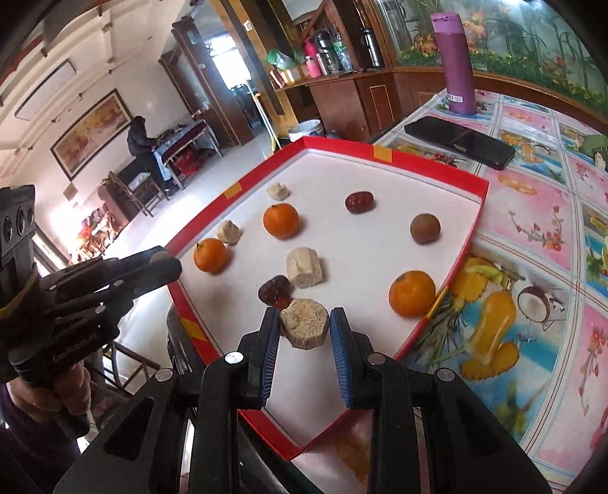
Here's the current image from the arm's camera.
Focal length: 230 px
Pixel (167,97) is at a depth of three hundred forty centimetres.
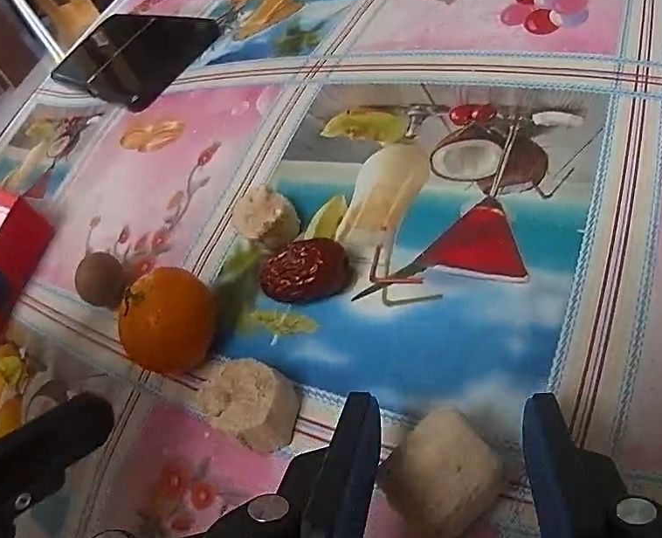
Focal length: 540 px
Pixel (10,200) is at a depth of twenty-six centimetres.
